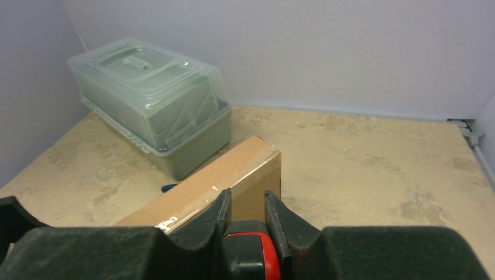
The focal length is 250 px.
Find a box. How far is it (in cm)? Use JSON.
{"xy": [152, 90], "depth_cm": 48.8}
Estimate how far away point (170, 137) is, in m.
0.506
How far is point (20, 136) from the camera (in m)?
0.671
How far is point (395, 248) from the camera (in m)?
0.033
